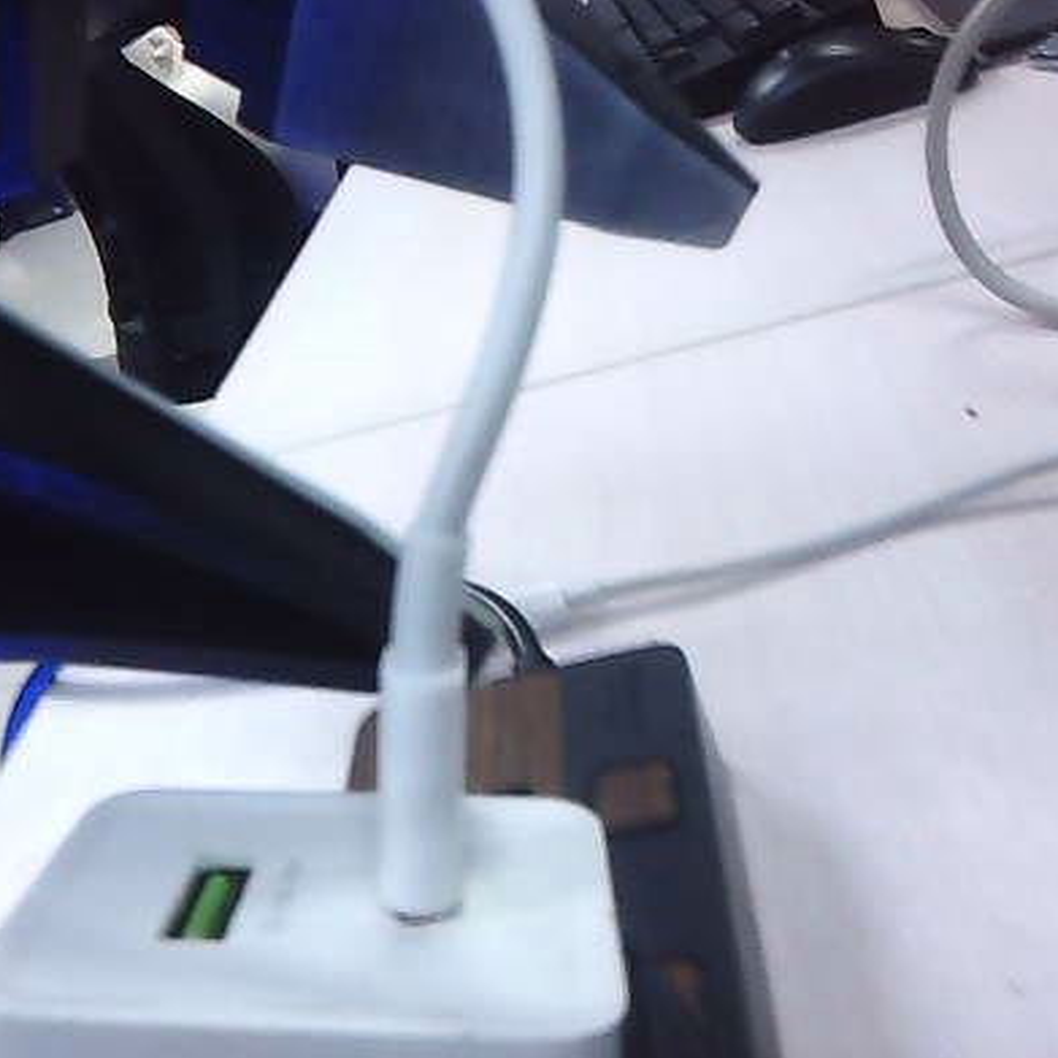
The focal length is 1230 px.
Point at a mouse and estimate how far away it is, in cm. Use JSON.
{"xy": [832, 79], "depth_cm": 58.3}
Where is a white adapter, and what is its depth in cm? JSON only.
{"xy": [207, 967], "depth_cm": 8.3}
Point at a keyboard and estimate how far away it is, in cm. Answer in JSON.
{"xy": [704, 14], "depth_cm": 75.7}
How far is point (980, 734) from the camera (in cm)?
24.4
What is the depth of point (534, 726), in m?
0.239
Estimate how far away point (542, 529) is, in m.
0.364
